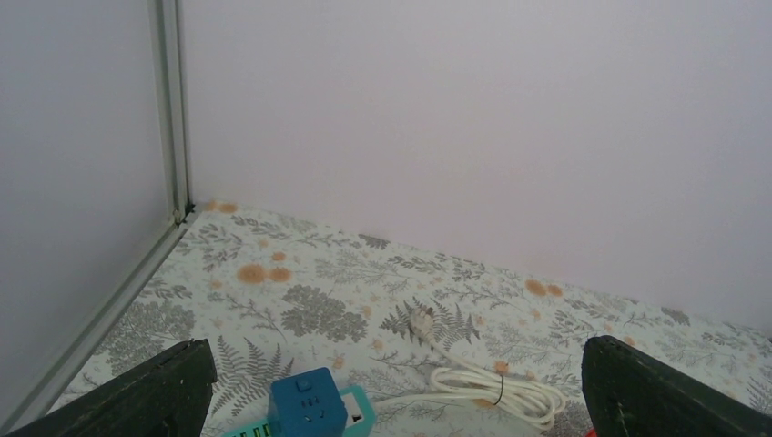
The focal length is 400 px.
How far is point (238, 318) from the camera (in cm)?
51.8
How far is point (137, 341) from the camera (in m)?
0.460
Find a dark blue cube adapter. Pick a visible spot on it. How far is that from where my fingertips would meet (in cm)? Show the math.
Where the fingertips would meet: at (395, 360), depth ≈ 9.5 cm
Dark blue cube adapter: at (307, 409), depth ≈ 35.8 cm
Ahead = object depth − fingertip depth = 35.8 − 9.5 = 26.3 cm
Right of the fingertips ≈ -7.5 cm
Down from the fingertips ≈ 14.1 cm
Straight-line distance = √(ahead² + right² + down²) = √(26.3² + (-7.5)² + 14.1²) = 30.8 cm
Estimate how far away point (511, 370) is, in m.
0.562
